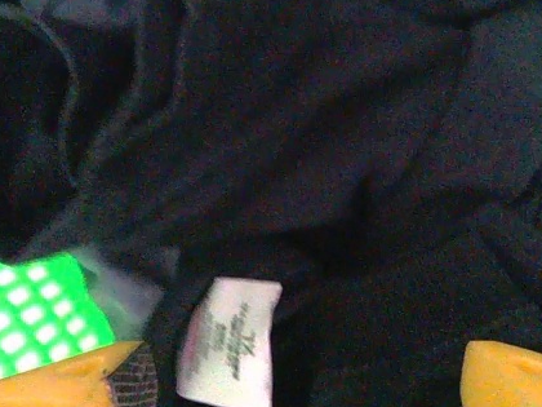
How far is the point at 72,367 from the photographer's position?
0.273 feet

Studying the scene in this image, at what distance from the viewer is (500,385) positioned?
0.076m

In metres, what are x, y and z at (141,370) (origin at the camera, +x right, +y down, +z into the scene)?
(-0.022, 0.029, 0.091)

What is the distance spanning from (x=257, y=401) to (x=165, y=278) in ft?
0.177

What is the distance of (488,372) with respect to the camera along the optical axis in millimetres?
81

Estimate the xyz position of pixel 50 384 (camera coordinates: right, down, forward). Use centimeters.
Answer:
(-3.2, 2.6, 7.7)

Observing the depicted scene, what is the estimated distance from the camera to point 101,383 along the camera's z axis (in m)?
0.077

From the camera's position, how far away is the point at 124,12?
0.130 meters

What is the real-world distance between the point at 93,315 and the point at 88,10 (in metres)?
0.116

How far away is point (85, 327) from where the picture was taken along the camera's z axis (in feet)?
0.650

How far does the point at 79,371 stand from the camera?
82mm

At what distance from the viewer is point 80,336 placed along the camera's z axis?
0.198 metres

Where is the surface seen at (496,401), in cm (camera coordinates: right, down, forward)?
(3.5, 3.1, 7.8)

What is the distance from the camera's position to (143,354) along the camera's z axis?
0.092m
